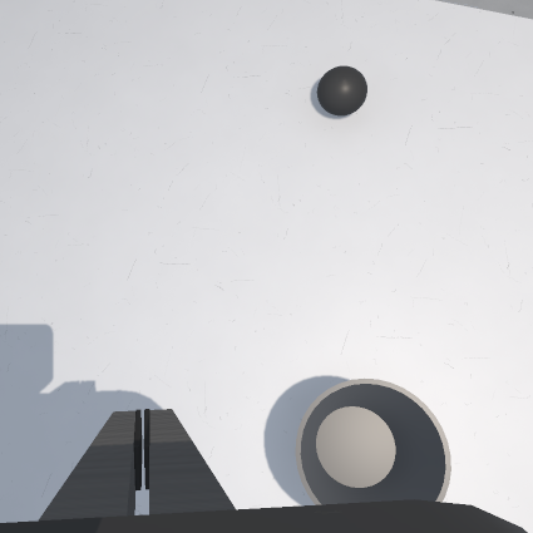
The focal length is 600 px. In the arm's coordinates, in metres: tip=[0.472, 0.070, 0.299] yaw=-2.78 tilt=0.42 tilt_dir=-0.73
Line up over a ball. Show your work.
Ball: pixel (341, 90)
Where the gripper would land: (233, 414)
Gap right in the image ≈ 0.105 m
Gap up in the image ≈ 0.238 m
Image right, in the arm's axes = (cos(yaw), sin(yaw)) = (cos(-2.78), sin(-2.78)) = (-0.935, -0.354)
Image up, in the arm's axes = (-sin(yaw), cos(yaw)) = (0.354, -0.935)
Move = gap right × image right + gap up × image up = 0.105 × (-0.935, -0.354) + 0.238 × (0.354, -0.935) = (-0.014, -0.260) m
New position = tip + move = (0.472, 0.070) + (-0.014, -0.260) = (0.458, -0.190) m
Distance to move = √((-0.014)² + (-0.260)²) = 0.260 m
Already lined up (within 0.02 m)? 0.260 ≥ 0.02, so no
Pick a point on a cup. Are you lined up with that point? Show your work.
Cup: pixel (371, 445)
Where the gripper would land: (233, 414)
Gap right in the image ≈ 0.097 m
Gap up in the image ≈ -0.025 m
Image right, in the arm's axes = (cos(yaw), sin(yaw)) = (cos(-2.78), sin(-2.78)) = (-0.935, -0.354)
Image up, in the arm's axes = (-sin(yaw), cos(yaw)) = (0.354, -0.935)
Move = gap right × image right + gap up × image up = 0.097 × (-0.935, -0.354) + (-0.025) × (0.354, -0.935) = (-0.100, -0.011) m
New position = tip + move = (0.472, 0.070) + (-0.100, -0.011) = (0.372, 0.059) m
Distance to move = √((-0.100)² + (-0.011)²) = 0.101 m
Lined up (within 0.02 m)? 0.101 ≥ 0.02, so no
